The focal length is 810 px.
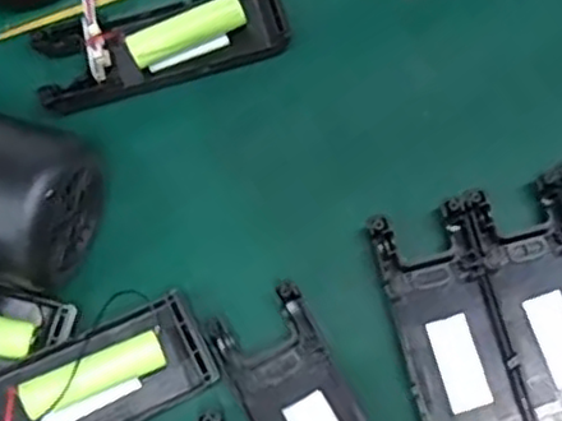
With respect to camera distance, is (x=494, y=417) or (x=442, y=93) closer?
(x=494, y=417)

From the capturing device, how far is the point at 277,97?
0.338 meters

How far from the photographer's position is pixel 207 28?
0.345 meters

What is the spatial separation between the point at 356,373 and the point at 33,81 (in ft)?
0.588

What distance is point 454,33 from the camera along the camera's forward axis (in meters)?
0.343

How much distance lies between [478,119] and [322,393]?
0.431 feet

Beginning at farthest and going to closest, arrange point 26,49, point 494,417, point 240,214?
point 26,49 → point 240,214 → point 494,417

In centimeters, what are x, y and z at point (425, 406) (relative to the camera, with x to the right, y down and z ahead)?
(5.4, 7.2, 29.4)

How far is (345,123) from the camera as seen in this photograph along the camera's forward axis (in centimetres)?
33.5

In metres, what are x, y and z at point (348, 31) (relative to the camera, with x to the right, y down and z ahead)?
(0.029, -0.076, 0.344)

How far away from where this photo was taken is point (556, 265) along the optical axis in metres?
0.304

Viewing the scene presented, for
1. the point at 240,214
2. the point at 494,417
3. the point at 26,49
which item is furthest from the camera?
the point at 26,49

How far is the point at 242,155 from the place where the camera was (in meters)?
0.332

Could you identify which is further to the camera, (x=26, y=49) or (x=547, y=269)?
(x=26, y=49)

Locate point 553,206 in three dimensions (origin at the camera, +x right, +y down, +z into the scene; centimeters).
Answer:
(10.7, -0.2, 30.9)

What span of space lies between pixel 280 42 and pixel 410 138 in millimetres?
67

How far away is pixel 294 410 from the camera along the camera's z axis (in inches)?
11.75

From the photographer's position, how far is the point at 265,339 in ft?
1.006

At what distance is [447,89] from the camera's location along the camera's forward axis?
13.31 inches

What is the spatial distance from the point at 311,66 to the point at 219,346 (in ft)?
0.398

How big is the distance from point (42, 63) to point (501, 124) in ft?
0.635

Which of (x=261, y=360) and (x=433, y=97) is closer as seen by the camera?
(x=261, y=360)

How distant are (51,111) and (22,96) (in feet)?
0.052
